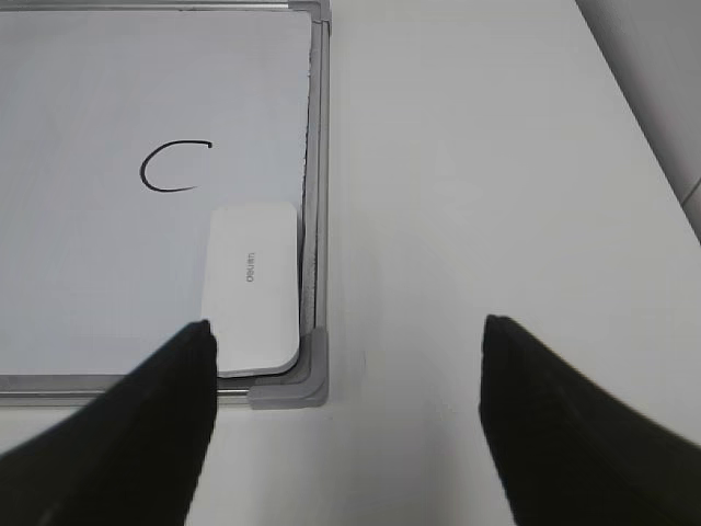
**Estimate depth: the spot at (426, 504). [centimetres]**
30.1 cm.

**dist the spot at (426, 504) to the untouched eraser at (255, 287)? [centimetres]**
16.5 cm.

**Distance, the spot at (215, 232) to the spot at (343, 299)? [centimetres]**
10.4 cm.

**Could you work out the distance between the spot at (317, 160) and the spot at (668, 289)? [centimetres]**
28.2 cm.

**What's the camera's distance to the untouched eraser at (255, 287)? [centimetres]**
35.3 cm.

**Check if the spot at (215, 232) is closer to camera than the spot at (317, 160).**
Yep.

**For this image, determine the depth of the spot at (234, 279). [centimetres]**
35.8 cm.

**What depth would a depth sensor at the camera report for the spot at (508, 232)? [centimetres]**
41.7 cm.

